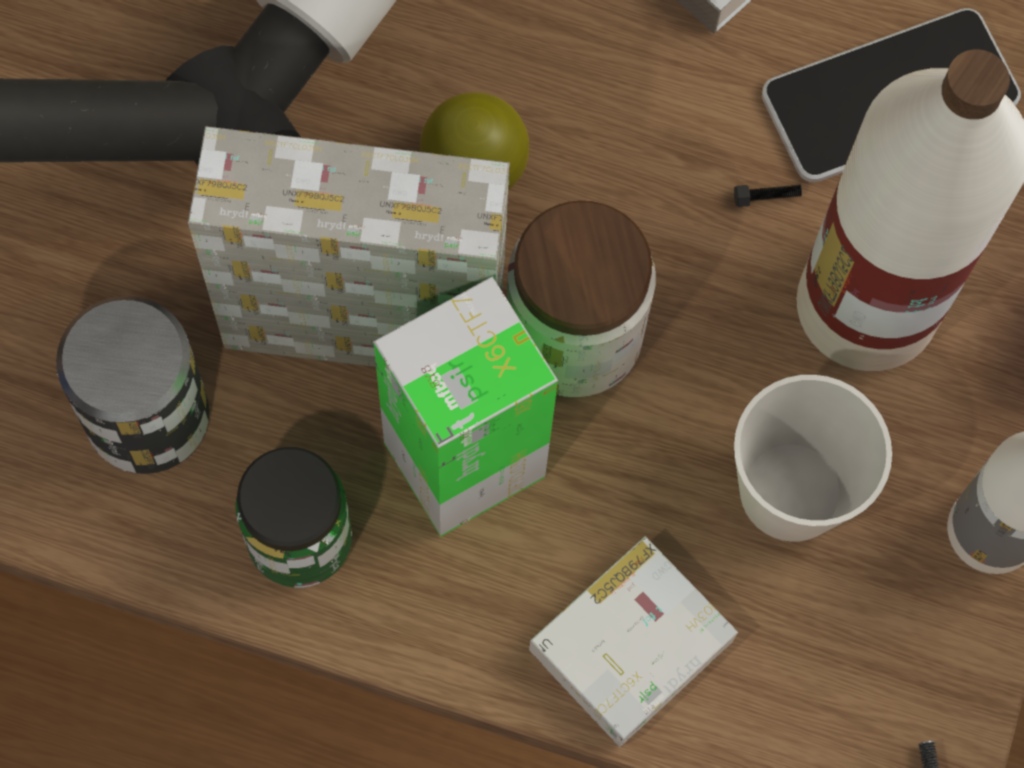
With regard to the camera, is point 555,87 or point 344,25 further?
point 555,87

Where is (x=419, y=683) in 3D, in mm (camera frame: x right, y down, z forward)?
(-53, 173, 1309)

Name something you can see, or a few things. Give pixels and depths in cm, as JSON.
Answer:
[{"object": "jar", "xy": [294, 517], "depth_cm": 124.1}, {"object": "bolt", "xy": [764, 193], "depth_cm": 140.2}]

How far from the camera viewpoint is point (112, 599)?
1.322 m

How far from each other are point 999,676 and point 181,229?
1.836 feet

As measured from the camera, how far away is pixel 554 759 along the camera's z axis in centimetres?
212.8

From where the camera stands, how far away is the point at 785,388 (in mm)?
1287

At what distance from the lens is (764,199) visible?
4.611 ft

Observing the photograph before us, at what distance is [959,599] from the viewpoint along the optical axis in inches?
52.45

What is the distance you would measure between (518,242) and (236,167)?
0.172 m

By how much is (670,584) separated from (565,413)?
0.425ft

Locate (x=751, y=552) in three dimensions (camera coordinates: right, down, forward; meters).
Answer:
(0.141, 0.099, 1.338)

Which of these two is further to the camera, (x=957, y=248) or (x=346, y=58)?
(x=346, y=58)

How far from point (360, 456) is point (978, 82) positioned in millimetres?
449

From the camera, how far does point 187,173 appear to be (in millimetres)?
1407

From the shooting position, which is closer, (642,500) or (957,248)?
(957,248)

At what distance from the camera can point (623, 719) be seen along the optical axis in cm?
127.6

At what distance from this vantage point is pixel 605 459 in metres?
1.355
